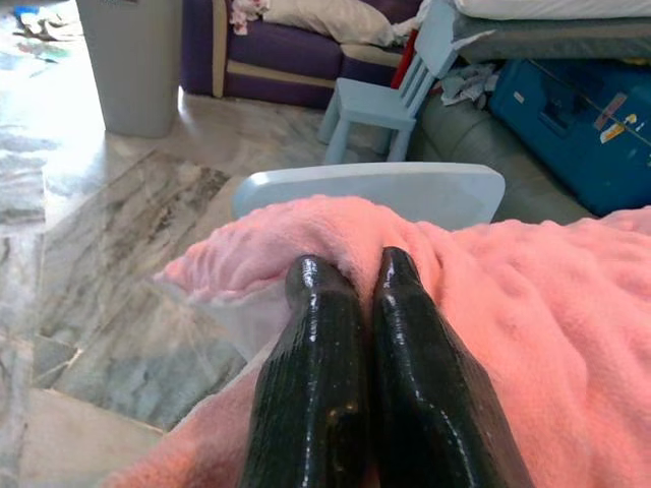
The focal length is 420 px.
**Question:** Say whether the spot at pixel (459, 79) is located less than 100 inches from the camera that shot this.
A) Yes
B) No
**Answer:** A)

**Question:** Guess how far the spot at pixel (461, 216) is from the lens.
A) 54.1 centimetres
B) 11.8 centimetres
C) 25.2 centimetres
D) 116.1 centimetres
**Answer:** A)

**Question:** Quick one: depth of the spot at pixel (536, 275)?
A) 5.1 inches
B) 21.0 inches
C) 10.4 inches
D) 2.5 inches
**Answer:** A)

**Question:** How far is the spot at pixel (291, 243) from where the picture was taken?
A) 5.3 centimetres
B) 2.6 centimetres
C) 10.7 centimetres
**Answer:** C)

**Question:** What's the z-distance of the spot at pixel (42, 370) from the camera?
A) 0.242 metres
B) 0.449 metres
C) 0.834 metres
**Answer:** C)

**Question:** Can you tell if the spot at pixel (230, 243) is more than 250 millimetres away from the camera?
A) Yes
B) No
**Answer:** B)

